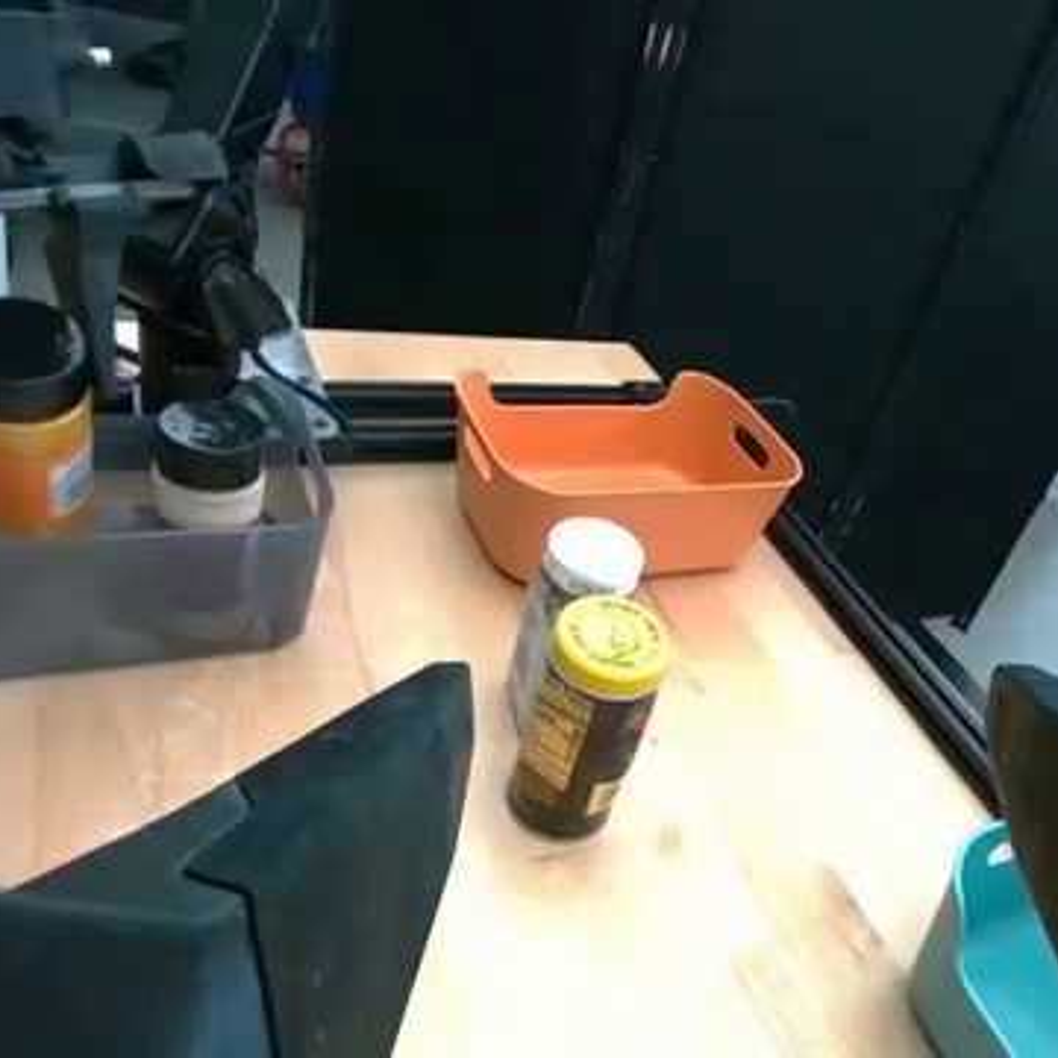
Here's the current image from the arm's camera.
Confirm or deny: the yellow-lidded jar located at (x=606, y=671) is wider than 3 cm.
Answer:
yep
